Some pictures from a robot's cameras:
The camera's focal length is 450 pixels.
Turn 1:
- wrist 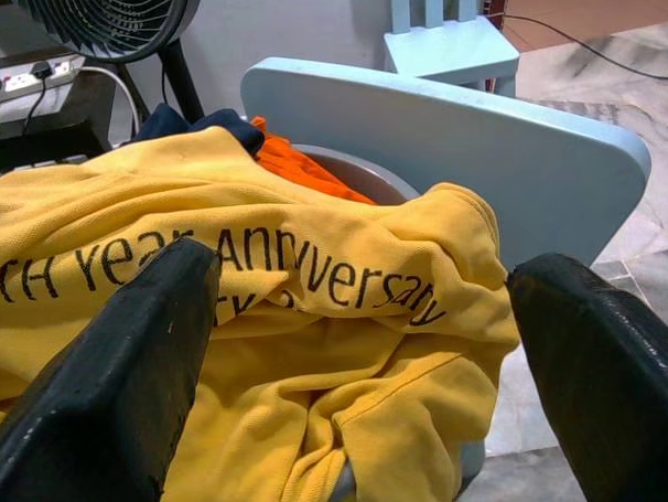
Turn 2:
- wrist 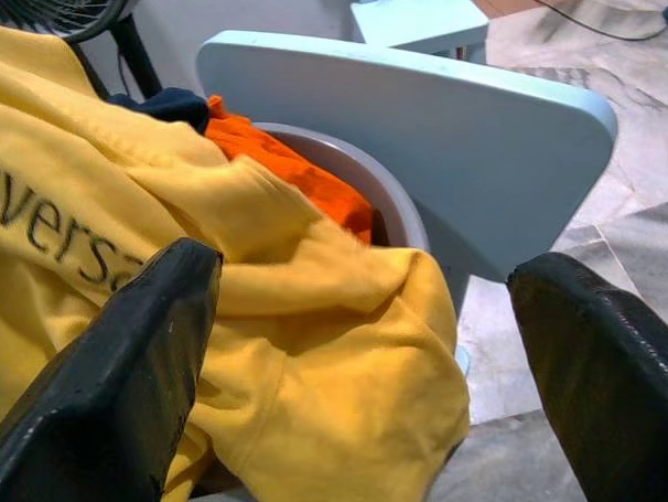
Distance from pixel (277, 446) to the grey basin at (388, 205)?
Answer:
198mm
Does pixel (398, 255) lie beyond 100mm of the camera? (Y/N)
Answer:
Y
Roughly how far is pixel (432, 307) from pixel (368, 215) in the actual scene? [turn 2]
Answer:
114mm
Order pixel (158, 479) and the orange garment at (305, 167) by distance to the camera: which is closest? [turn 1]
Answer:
pixel (158, 479)
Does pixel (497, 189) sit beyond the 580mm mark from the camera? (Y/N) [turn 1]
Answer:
N
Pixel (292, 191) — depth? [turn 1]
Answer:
275mm
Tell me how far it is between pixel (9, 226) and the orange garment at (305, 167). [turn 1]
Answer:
217mm
